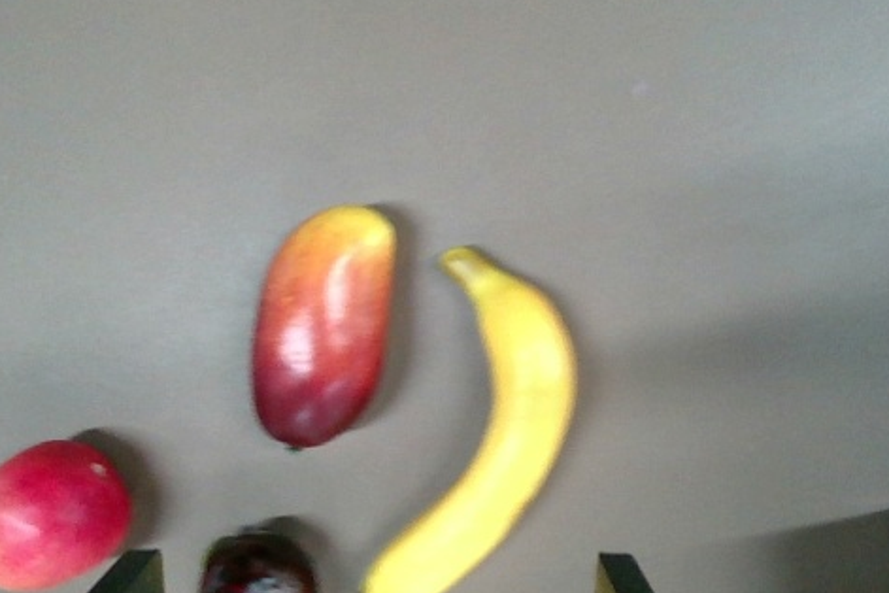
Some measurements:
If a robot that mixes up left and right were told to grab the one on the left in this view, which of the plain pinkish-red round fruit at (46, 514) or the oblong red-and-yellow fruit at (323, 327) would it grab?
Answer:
the oblong red-and-yellow fruit
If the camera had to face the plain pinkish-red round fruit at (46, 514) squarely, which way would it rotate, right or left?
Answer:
left
